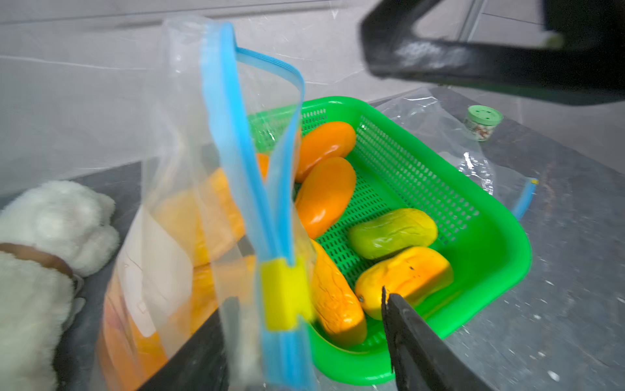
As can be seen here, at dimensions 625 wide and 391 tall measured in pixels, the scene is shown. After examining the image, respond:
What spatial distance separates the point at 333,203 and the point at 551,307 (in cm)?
29.5

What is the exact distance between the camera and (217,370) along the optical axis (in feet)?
0.23

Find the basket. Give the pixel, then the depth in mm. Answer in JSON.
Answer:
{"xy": [490, 270], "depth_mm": 215}

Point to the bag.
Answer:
(176, 135)

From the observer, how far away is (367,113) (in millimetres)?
402

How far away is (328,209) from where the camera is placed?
298 mm

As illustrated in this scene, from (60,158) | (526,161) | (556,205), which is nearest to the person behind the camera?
(556,205)

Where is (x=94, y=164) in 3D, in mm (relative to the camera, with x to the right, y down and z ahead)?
(-450, -43, 449)

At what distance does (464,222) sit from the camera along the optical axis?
0.28 m

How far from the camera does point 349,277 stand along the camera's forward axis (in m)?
0.29

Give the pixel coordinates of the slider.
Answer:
(284, 294)

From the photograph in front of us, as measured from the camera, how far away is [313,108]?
41.6 centimetres

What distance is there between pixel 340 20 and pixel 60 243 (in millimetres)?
594

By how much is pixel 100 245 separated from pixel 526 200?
0.67 m

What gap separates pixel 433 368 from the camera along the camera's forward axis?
0.199ft

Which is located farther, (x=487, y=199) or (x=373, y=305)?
(x=487, y=199)

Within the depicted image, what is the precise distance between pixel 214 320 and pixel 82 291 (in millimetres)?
338

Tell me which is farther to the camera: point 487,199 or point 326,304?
point 487,199

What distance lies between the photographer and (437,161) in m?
0.30

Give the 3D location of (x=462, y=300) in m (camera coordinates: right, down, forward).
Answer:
(0.127, 0.090, 0.184)
